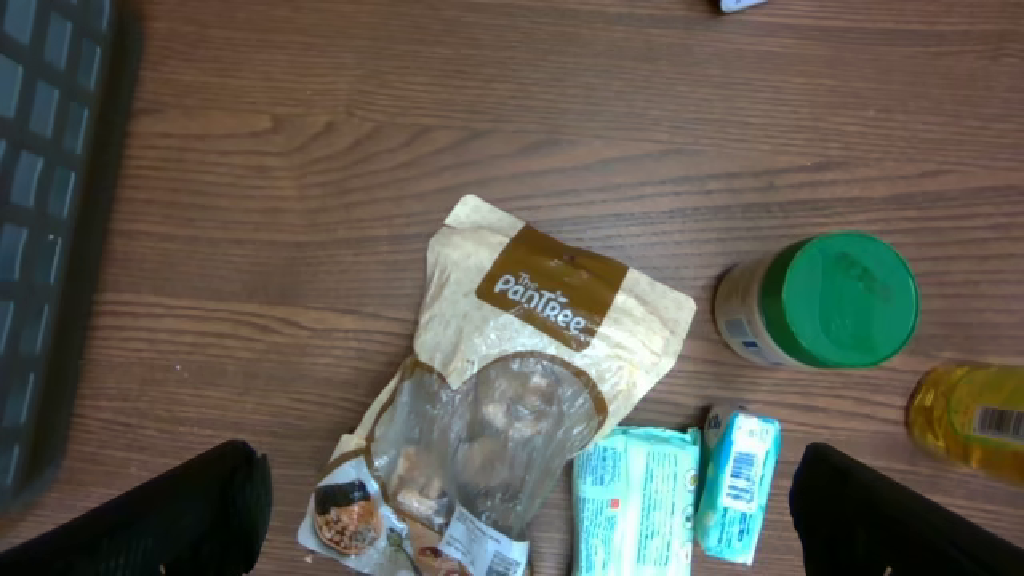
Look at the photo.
| depth reading for the green-lidded jar | 24.3 cm |
| the green-lidded jar width | 6.2 cm |
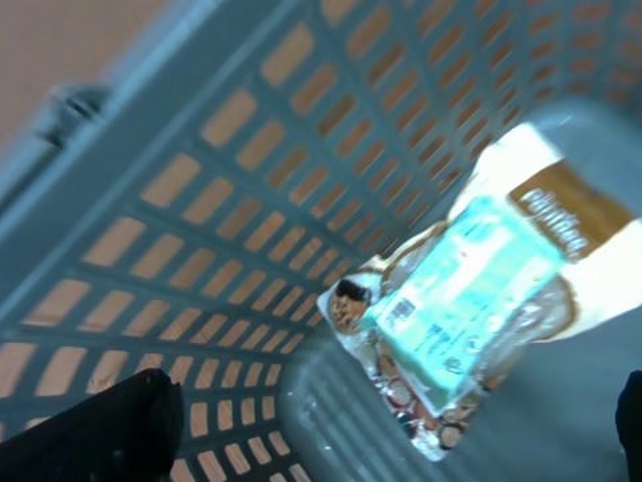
| depth reading for the small teal packet | 28.1 cm |
| the small teal packet width | 6.5 cm |
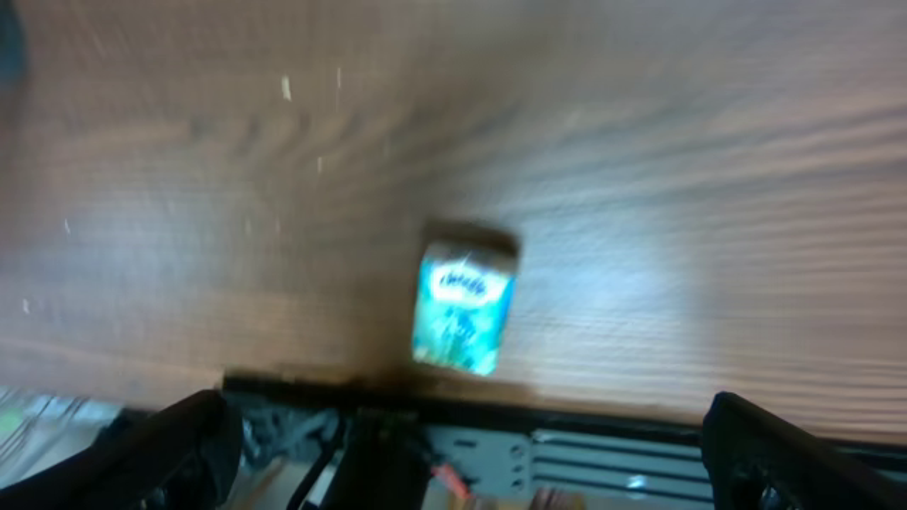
| depth reading for the small teal packet | 24.4 cm |
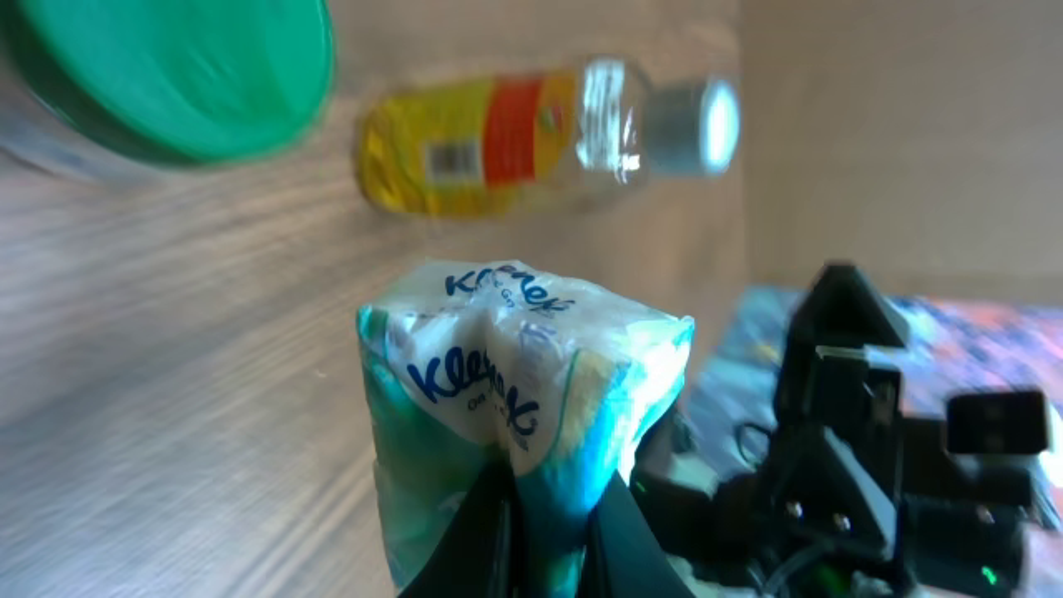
| depth reading for the yellow bottle | 21.1 cm |
